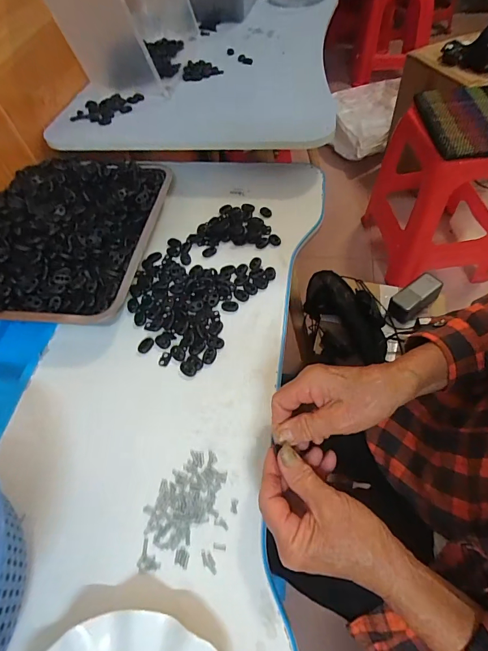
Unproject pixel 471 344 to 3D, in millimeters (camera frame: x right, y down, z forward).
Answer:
(218, 18, 335)

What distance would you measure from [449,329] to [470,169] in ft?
2.683

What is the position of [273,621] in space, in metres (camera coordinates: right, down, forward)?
(0.026, 0.241, 0.306)

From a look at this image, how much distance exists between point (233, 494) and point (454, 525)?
0.215 m

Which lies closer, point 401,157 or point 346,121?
point 401,157

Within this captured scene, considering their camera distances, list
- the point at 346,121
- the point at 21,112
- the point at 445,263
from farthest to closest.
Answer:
1. the point at 346,121
2. the point at 445,263
3. the point at 21,112

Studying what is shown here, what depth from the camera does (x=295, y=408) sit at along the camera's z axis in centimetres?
33.7

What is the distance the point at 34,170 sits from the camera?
577 millimetres

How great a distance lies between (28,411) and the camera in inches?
17.60

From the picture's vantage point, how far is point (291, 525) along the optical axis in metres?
0.290

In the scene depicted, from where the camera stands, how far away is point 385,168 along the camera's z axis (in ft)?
4.511

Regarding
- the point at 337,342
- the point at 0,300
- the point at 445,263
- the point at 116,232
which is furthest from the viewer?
the point at 445,263

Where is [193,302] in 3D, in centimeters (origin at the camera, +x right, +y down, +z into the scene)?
(-6.3, -3.0, 48.3)

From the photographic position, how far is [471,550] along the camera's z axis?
1.084 ft

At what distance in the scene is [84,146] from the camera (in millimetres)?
615

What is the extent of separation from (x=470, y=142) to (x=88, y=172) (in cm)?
92.9

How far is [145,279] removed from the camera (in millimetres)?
520

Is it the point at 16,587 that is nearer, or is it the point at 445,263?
the point at 16,587

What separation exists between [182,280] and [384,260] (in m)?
1.116

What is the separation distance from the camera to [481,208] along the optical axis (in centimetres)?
110.6

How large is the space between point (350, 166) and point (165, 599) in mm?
1718

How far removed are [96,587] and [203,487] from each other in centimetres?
11.5

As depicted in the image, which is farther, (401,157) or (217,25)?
(401,157)
